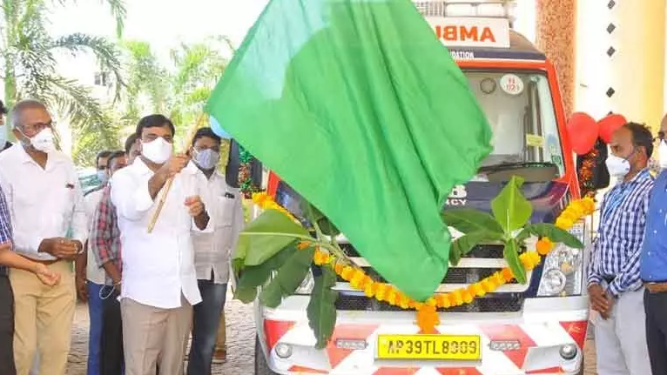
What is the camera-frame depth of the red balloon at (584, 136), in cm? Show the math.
Edge pixels: (582, 111), (582, 155)
Physical size across the line of sight: about 29.3 cm
Apparent size = 155 - 111 = 44 px
Focal length: about 960 px
Distance = focal length * physical size / apparent size = 960 * 29.3 / 44 = 639.3 cm
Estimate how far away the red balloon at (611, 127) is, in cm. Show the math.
Edge pixels: (621, 114), (600, 138)
Physical size across the line of sight: about 21.3 cm
Apparent size = sqrt((621 - 600)^2 + (138 - 114)^2) = 32 px
Distance = focal length * physical size / apparent size = 960 * 21.3 / 32 = 639.0 cm
